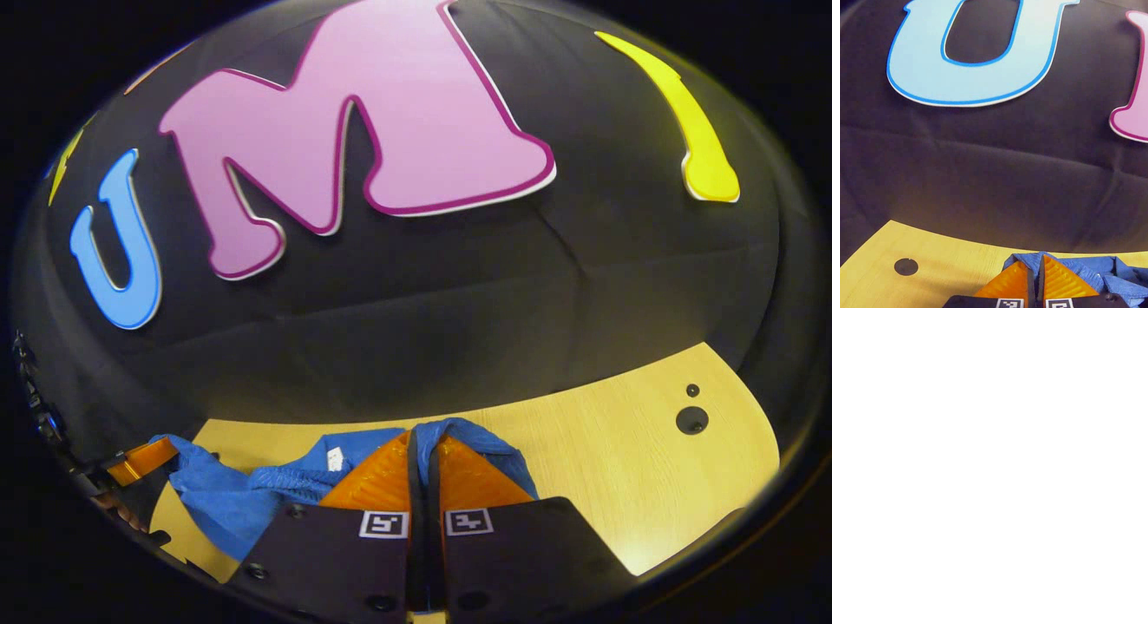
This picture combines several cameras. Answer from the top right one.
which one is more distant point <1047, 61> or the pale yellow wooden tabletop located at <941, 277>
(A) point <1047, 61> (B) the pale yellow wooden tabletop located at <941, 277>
B
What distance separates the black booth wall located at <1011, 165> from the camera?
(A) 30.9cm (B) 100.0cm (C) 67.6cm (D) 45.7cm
A
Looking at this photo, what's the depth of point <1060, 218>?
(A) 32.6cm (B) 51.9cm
A
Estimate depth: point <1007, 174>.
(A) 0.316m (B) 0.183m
A
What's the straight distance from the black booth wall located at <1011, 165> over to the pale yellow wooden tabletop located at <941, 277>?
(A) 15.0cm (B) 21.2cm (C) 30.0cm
C
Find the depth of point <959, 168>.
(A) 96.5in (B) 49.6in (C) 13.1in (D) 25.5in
C
